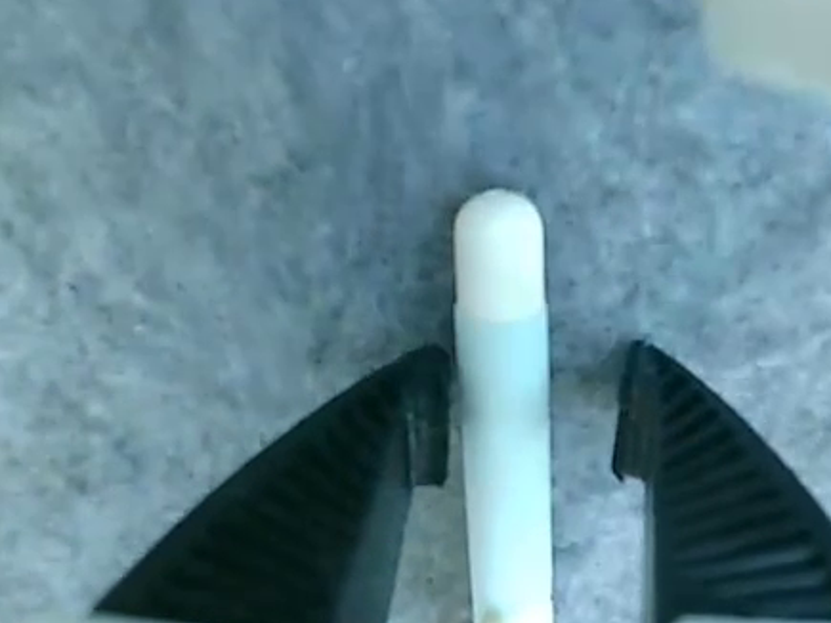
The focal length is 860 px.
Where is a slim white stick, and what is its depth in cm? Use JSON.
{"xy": [499, 230], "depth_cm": 11.3}
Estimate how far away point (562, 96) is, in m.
0.113
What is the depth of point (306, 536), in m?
0.090
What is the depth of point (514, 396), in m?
0.121
